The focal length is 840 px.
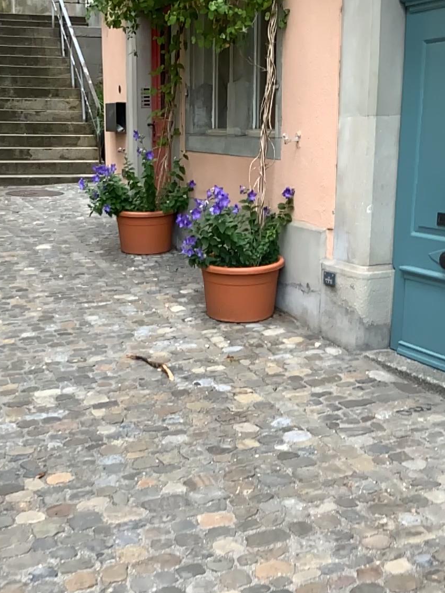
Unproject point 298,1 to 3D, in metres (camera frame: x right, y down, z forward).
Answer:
(0.44, -1.72, 5.05)

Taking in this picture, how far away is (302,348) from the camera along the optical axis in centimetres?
473

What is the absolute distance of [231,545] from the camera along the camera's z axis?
9.16ft

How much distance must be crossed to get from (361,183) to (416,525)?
2.25 m

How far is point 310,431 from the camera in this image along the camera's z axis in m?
3.66

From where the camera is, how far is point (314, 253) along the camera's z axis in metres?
4.99

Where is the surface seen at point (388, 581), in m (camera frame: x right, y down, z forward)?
(0.52, 0.89, 2.60)

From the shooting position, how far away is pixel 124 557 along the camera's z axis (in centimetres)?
272

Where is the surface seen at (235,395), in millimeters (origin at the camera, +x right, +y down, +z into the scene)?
(62, 480, 4046)

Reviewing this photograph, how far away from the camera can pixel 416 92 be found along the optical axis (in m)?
4.36

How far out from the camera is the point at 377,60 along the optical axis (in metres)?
4.47

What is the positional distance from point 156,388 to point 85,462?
0.84 meters

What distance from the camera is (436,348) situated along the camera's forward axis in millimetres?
4308

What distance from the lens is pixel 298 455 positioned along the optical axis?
11.3 feet
